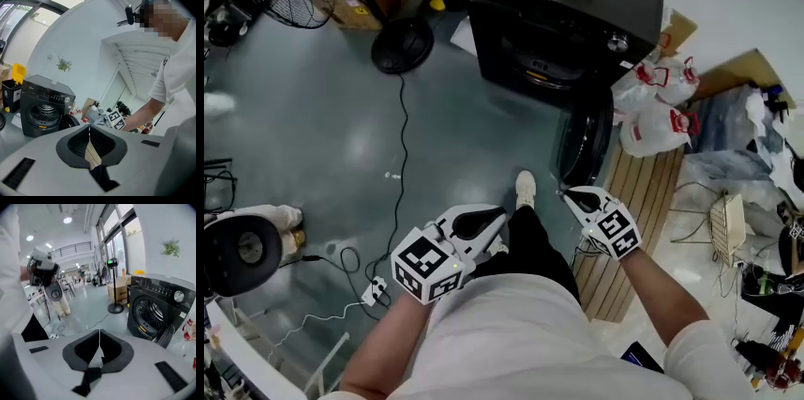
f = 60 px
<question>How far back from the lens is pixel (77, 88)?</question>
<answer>The depth is 4.3 ft.</answer>
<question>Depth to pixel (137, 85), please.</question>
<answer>It's about 9.7 ft away.</answer>
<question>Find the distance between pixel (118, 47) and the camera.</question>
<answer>Depth: 4.7 ft.</answer>
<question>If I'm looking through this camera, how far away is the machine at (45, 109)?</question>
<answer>I'd say 2.4 ft.</answer>
